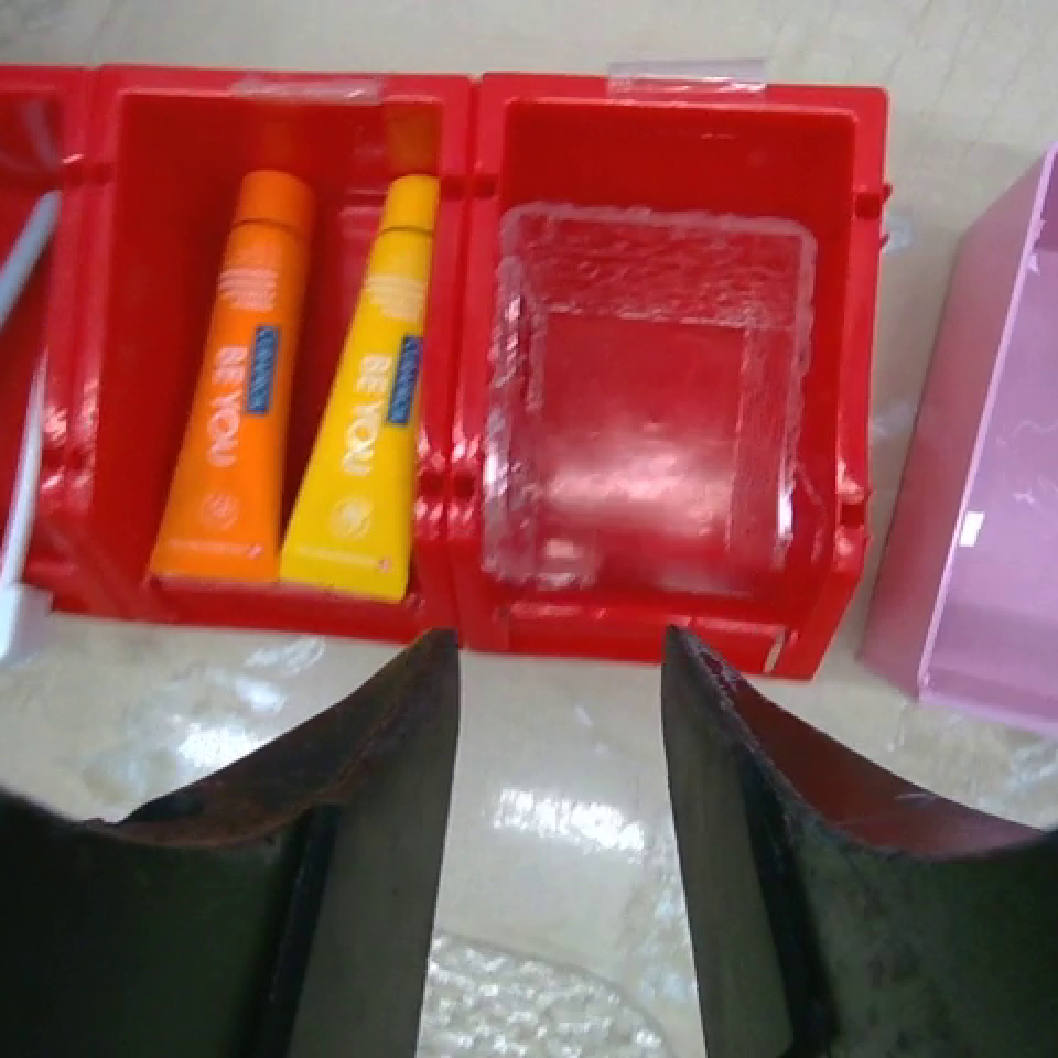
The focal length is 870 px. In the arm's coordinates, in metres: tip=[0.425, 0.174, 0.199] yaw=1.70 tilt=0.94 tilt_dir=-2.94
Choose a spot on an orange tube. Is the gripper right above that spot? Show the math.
Orange tube: pixel (221, 530)
Going straight down, the gripper lands at: (598, 623)
Gap right in the image ≈ -0.128 m
Gap up in the image ≈ 0.031 m
Image right, in the arm's axes = (cos(yaw), sin(yaw)) = (cos(1.70), sin(1.70)) = (-0.129, 0.992)
Image up, in the arm's axes = (-sin(yaw), cos(yaw)) = (-0.992, -0.129)
Move = gap right × image right + gap up × image up = -0.128 × (-0.129, 0.992) + 0.031 × (-0.992, -0.129) = (-0.014, -0.131) m
Target = tip + move = (0.425, 0.174) + (-0.014, -0.131) = (0.411, 0.043) m
Length of the move = √((-0.014)² + (-0.131)²) = 0.132 m
Lined up (within 0.02 m)? 0.132 ≥ 0.02, so no
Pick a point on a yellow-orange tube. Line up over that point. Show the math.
Yellow-orange tube: pixel (353, 516)
Going straight down, the gripper lands at: (598, 623)
Gap right in the image ≈ -0.082 m
Gap up in the image ≈ 0.035 m
Image right, in the arm's axes = (cos(yaw), sin(yaw)) = (cos(1.70), sin(1.70)) = (-0.129, 0.992)
Image up, in the arm's axes = (-sin(yaw), cos(yaw)) = (-0.992, -0.129)
Move = gap right × image right + gap up × image up = -0.082 × (-0.129, 0.992) + 0.035 × (-0.992, -0.129) = (-0.024, -0.086) m
Target = tip + move = (0.425, 0.174) + (-0.024, -0.086) = (0.401, 0.088) m
Length of the move = √((-0.024)² + (-0.086)²) = 0.089 m
Already lined up (within 0.02 m)? 0.089 ≥ 0.02, so no
